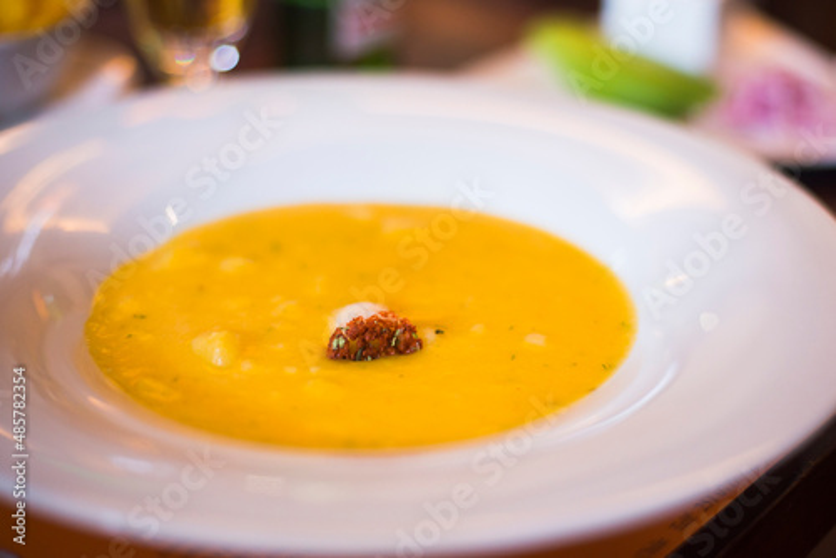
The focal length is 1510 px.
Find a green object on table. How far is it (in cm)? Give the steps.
Pixel: (614, 71)
Edge pixels: (527, 35), (699, 104)
Apparent size = sqrt((699 - 527)^2 + (104 - 35)^2) = 185 px
True size ≈ 7.7 cm
Distance = focal length * true size / apparent size = 1510 * 7.7 / 185 = 62.8 cm
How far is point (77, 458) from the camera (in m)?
0.361
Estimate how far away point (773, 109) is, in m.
0.614
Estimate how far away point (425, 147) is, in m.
0.533
